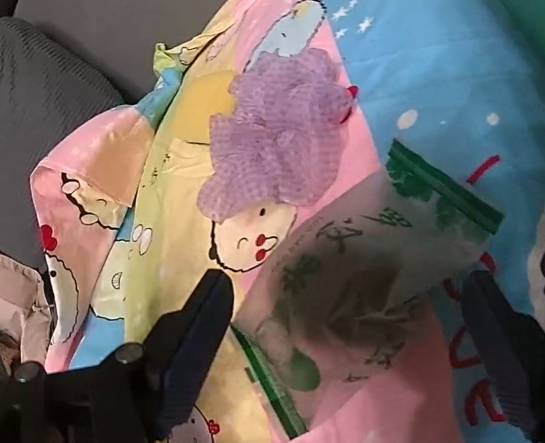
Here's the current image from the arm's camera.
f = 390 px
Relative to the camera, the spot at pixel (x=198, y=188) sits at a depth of 14 in.
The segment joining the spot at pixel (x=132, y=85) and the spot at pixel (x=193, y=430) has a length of 22 in.
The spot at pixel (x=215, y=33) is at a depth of 19 in.
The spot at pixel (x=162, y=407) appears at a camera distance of 3 in.
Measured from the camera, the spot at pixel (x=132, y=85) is 24 in away.
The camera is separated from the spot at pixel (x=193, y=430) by 10 in.
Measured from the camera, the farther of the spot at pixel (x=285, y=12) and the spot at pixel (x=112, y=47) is the spot at pixel (x=112, y=47).
